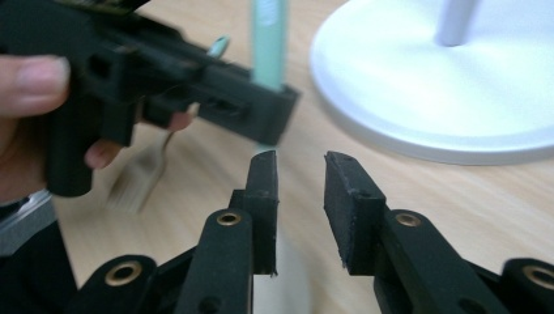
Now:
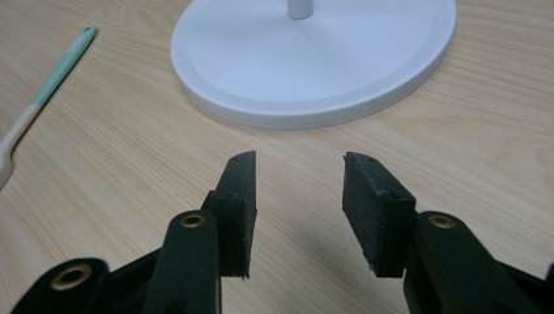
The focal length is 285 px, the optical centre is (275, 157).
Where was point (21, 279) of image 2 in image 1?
hidden
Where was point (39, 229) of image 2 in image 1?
[196, 225]
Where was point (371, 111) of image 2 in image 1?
[548, 155]
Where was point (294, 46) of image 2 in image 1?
[447, 75]
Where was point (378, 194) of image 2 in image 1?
on the gripper
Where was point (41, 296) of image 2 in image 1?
on the gripper
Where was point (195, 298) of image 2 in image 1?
on the gripper
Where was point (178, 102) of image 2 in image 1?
[318, 119]
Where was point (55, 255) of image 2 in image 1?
hidden
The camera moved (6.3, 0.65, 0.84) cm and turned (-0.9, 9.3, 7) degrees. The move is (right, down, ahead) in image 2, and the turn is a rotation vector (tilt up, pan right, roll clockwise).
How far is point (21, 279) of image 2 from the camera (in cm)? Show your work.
In image 1: hidden, so can't triangulate
Estimated depth ~ 14.8 cm
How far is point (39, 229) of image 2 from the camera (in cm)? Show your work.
In image 1: (196, 225)
Lens distortion: small
Corrected for the turn = (196, 225) rotated by (0.9, -9.3, -7) degrees = (153, 237)
Parallax in x = 153 - 39 = 114 px
Pixels from centre = 153 - 275 = -122 px
Depth = (focal length * move right - pixels from centre * move ahead) / parallax = (285 * 6.3 - (-122) * 0.84) / 114 = (1795.5 - (-102.48)) / 114 = 1897.98 / 114 = 16.6 cm
